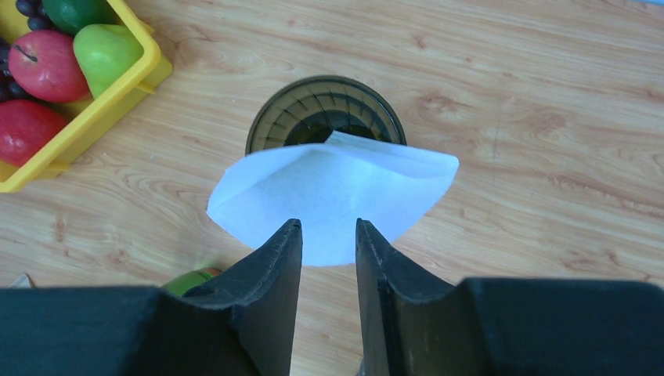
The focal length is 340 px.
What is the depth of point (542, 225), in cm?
36.2
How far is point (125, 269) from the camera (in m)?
0.423
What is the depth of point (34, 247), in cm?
43.7
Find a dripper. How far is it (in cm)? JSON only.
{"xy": [325, 106], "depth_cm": 22.7}
